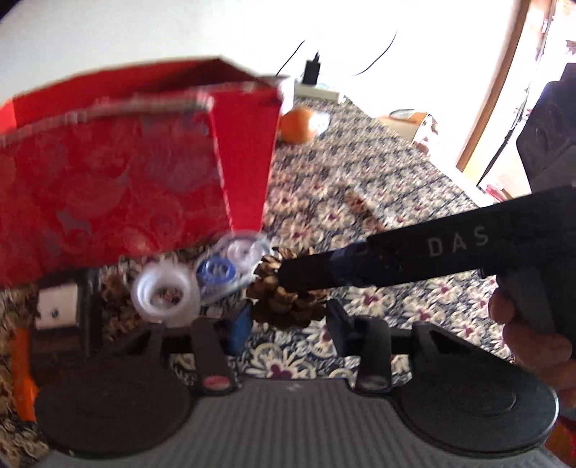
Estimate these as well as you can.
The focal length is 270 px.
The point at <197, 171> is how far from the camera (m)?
0.156 meters
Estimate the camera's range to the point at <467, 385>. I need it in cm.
5.0 centimeters
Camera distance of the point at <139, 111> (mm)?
111 millimeters
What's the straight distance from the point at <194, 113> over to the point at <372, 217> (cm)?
21.0 centimeters
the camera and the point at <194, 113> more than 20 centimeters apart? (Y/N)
N
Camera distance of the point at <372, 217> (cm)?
28.0 centimeters
